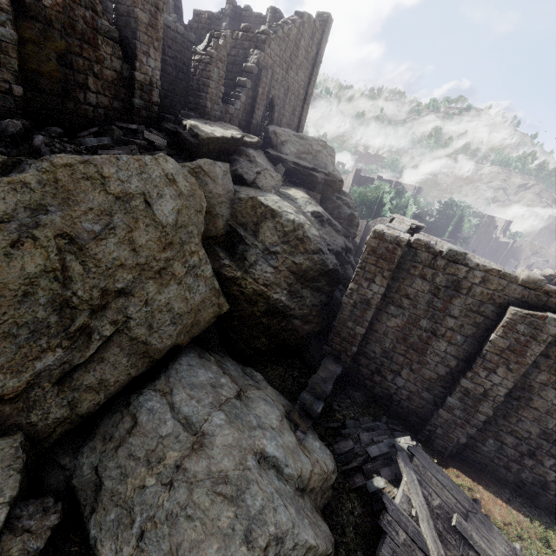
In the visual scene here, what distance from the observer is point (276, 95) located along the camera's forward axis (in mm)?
22297

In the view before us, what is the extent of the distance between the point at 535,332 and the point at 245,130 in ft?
65.1

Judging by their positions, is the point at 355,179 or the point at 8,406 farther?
the point at 355,179

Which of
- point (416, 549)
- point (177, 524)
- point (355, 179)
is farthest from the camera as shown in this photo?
point (355, 179)

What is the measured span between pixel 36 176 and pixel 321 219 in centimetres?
1234

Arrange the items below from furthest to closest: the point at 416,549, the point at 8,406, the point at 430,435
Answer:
the point at 430,435, the point at 416,549, the point at 8,406

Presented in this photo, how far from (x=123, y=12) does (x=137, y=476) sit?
1566cm

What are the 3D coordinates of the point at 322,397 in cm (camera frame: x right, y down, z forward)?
(165, 441, 1027)

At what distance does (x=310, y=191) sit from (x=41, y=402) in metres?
17.5

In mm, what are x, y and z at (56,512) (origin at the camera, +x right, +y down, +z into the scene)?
(-4564, 4851, 5738)

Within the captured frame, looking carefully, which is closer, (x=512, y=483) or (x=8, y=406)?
(x=8, y=406)

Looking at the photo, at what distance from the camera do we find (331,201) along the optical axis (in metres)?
21.0

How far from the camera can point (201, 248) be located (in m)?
9.82

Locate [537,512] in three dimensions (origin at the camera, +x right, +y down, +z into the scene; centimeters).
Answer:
(937, 849, 1005)

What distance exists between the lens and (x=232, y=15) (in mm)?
26750

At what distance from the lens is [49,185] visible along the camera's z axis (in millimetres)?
6684

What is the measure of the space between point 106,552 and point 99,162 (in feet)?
28.9

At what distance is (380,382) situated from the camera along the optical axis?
12227mm

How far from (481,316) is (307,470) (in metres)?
7.71

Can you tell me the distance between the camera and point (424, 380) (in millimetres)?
11250

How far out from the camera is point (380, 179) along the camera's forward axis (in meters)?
53.9

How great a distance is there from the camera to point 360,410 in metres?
11.6

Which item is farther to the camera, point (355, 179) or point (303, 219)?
point (355, 179)
